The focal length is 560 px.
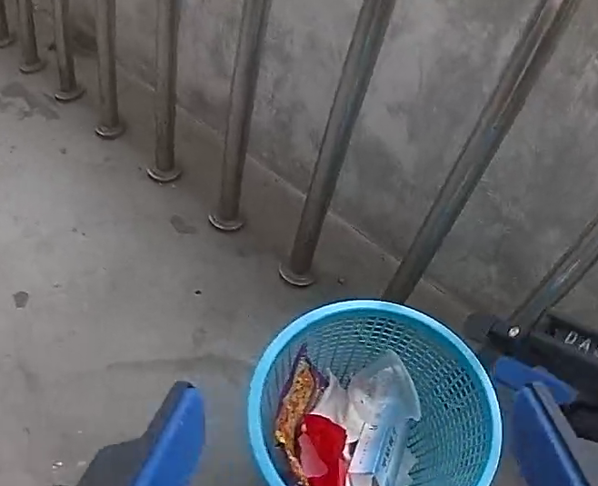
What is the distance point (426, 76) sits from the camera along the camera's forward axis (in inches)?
24.17

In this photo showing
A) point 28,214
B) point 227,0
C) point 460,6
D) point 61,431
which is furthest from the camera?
point 28,214

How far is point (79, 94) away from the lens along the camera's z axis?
98.8 cm

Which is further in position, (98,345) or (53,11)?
(53,11)

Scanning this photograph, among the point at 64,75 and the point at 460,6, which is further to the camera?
the point at 64,75

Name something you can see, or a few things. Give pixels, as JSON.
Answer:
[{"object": "red wrapper", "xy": [326, 455]}, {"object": "printed snack packet", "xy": [299, 391]}, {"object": "blue mesh trash basket", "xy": [447, 446]}]

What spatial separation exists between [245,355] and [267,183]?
0.962 ft

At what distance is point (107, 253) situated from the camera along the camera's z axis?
31.25 inches

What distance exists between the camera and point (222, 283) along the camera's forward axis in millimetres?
802

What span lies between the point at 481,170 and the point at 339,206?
0.33 meters

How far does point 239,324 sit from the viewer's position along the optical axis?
76.5 cm

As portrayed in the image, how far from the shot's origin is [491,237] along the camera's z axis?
2.287 feet

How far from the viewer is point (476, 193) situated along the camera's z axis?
66.9 cm

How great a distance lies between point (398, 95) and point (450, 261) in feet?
0.83

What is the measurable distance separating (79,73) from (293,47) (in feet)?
1.72

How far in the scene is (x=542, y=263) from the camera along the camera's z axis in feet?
2.22

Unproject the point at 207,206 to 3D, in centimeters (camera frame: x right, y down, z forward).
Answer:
(-14.6, -5.8, 88.3)

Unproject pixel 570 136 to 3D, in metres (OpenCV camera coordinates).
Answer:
(0.290, -0.117, 0.545)
